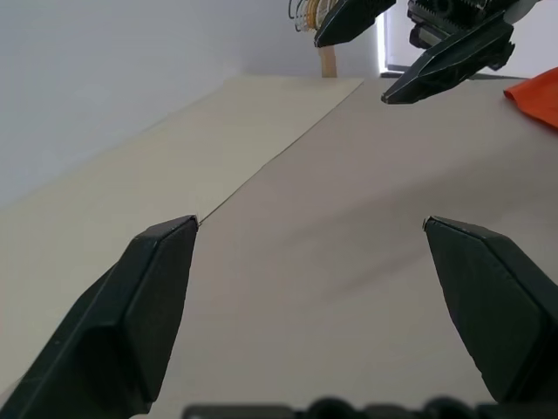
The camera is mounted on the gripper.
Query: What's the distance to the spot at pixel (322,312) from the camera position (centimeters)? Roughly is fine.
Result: 30 cm
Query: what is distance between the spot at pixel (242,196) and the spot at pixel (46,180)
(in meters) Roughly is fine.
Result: 0.42 m
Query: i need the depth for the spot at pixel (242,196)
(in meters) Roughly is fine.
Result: 0.48 m
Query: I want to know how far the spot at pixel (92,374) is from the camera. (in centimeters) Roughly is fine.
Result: 6 cm
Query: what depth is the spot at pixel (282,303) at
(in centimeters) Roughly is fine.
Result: 31 cm
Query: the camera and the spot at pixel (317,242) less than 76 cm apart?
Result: yep
